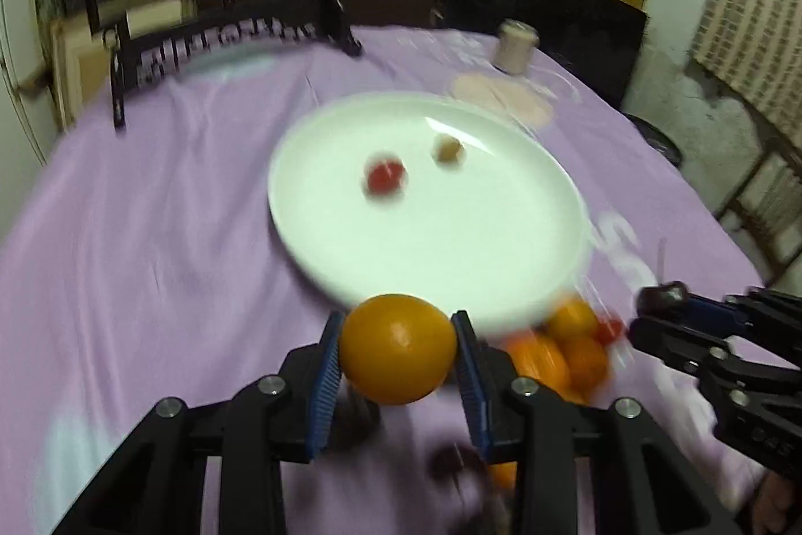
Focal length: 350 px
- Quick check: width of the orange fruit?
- roughly 1.4 in
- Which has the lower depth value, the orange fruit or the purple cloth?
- The orange fruit.
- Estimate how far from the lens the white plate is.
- Its depth is about 10.3 in.
